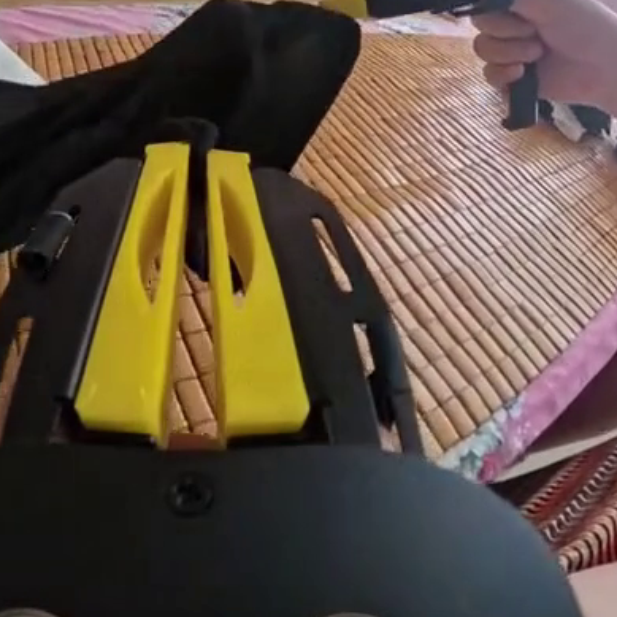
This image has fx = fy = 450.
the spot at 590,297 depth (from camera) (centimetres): 63.7
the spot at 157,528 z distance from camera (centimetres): 5.3
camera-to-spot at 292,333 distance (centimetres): 8.1
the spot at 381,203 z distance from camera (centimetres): 62.3
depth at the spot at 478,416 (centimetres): 46.8
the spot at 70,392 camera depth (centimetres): 6.6
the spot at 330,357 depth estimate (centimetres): 8.0
